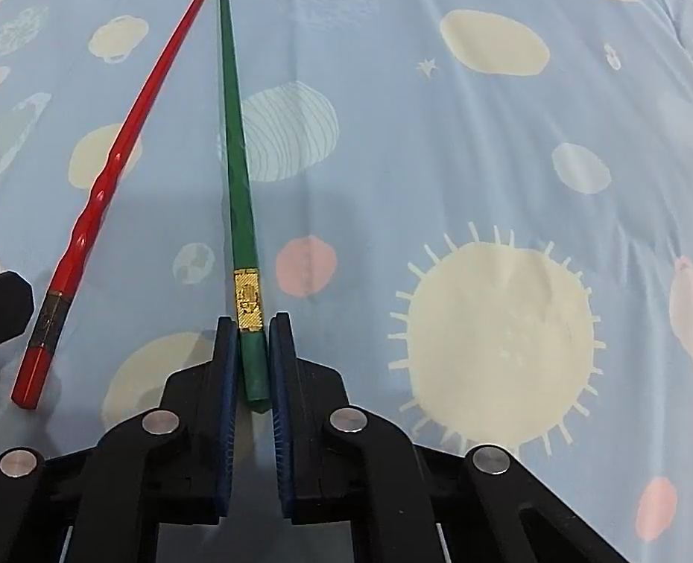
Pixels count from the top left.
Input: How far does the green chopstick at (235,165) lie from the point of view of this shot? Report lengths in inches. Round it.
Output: It's roughly 6 in from the lens.
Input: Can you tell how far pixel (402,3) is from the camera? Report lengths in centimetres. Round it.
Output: The depth is 20 cm.
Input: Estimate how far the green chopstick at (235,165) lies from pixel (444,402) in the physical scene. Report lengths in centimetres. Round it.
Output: roughly 10 cm
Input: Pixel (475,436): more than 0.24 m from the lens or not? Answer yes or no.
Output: No.
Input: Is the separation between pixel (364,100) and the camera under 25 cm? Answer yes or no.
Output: Yes.
